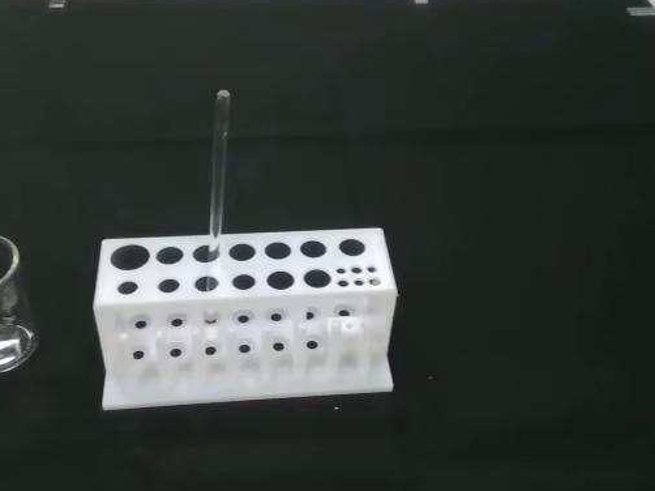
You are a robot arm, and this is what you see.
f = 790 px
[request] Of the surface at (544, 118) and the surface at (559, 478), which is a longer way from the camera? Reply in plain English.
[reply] The surface at (544, 118).
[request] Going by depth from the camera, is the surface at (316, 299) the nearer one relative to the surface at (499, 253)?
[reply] Yes.
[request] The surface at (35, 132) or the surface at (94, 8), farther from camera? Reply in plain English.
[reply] The surface at (94, 8), I'd say.
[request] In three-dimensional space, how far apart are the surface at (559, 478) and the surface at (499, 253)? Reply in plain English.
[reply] approx 0.235 meters
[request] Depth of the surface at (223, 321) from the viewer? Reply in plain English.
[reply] Roughly 0.619 meters.
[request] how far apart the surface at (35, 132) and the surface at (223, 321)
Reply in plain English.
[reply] About 0.387 meters apart.
